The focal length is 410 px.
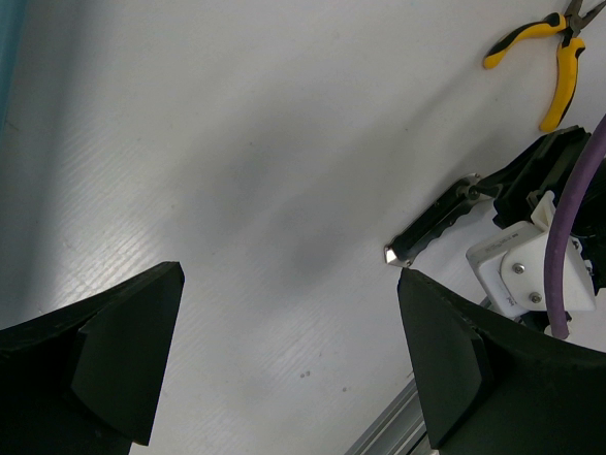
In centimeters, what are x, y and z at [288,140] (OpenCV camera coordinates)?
(-1.2, -7.1, 33.2)

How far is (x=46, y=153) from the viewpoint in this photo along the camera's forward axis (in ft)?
0.93

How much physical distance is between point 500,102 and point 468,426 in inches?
14.71

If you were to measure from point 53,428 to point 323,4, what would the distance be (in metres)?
0.35

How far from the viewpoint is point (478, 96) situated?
378mm

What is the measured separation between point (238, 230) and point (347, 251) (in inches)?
3.74

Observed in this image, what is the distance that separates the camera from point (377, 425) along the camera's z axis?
0.37 m

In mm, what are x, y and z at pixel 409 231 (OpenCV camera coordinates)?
(95, 4, 363)

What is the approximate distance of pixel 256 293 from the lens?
1.087 ft

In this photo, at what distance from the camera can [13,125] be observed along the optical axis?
0.911 ft

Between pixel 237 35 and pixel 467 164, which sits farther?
pixel 467 164

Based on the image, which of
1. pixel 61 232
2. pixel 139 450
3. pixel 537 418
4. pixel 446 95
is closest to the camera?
pixel 537 418

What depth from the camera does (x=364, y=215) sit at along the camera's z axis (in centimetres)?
35.4

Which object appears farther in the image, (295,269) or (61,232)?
(295,269)

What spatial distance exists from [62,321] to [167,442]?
0.28m

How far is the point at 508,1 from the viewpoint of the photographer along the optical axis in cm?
38.2

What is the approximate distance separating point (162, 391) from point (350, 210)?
211 millimetres

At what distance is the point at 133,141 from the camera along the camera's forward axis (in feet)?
0.98

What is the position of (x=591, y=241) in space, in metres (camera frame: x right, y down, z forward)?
(0.176, 0.009, 0.244)

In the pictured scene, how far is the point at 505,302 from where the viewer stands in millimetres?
225

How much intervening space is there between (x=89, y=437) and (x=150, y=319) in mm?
37

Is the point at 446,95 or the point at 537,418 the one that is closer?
the point at 537,418

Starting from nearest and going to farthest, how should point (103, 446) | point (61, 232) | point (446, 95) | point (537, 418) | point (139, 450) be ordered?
point (537, 418) < point (103, 446) < point (61, 232) < point (139, 450) < point (446, 95)
